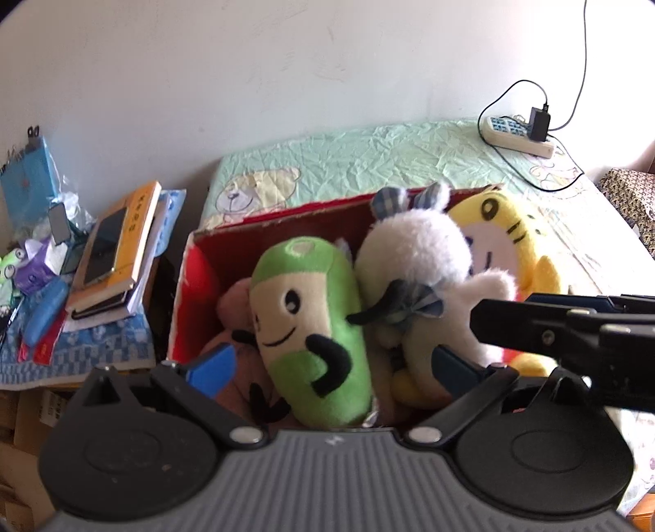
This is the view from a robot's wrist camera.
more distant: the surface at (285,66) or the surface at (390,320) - the surface at (285,66)
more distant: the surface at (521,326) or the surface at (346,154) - the surface at (346,154)
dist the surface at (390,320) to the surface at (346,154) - 442mm
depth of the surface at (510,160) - 507mm
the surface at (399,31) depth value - 453mm
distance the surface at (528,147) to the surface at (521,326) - 608mm
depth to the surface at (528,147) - 512mm
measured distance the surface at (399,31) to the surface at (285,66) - 238mm
